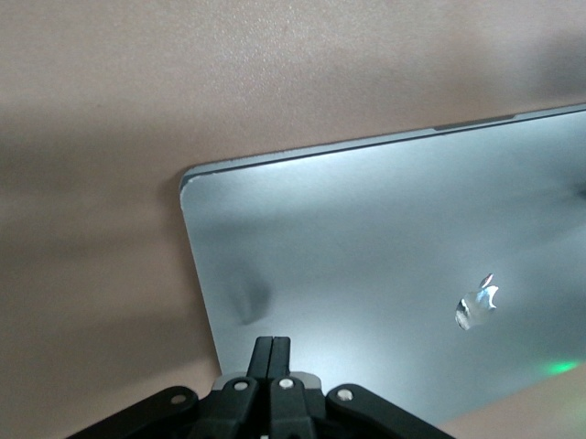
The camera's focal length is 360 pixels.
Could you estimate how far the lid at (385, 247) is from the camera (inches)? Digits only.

7.7

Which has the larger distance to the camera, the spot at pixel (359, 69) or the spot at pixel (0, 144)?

spot at pixel (359, 69)

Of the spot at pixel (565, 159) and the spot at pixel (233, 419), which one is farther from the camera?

spot at pixel (565, 159)

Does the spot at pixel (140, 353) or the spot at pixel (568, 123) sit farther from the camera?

spot at pixel (568, 123)

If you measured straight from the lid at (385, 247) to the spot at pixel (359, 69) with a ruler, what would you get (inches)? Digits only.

3.6

